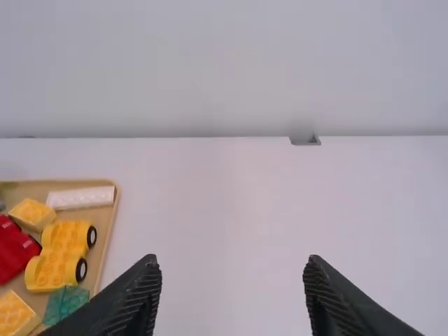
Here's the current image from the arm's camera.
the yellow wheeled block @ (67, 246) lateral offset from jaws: 20.9 cm left
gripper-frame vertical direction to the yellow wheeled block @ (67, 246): Down
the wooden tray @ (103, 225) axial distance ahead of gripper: 25.5 cm
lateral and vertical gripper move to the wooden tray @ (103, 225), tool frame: 18.6 cm left and 17.6 cm down
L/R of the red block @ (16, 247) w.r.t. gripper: Left
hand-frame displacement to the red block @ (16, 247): 26.9 cm left, 16.4 cm down and 19.3 cm forward
